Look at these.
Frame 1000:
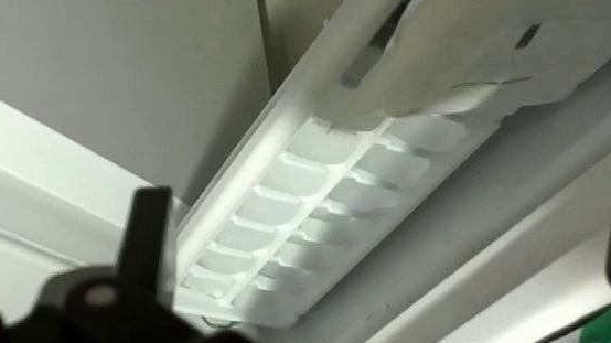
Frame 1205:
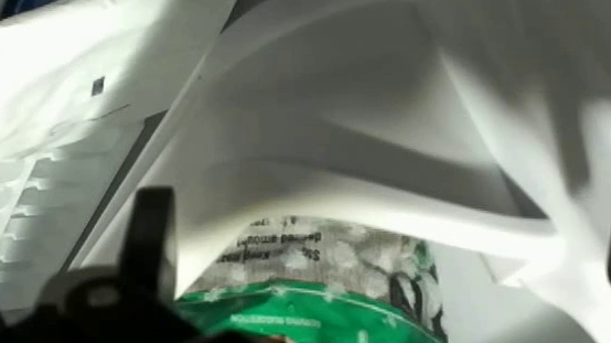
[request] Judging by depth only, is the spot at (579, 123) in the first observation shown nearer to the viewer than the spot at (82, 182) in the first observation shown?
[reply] yes
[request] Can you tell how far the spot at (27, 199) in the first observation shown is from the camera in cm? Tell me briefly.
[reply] Around 67.0 centimeters.
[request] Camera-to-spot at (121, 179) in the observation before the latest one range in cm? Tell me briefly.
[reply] 68.1 centimeters, roughly.
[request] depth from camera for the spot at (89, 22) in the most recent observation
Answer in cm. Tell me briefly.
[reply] 32.8 centimeters.
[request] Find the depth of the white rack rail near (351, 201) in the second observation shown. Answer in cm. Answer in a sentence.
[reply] The depth is 18.5 centimeters.
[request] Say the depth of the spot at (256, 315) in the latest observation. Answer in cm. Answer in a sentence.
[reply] The spot at (256, 315) in the latest observation sits about 25.5 centimeters away.
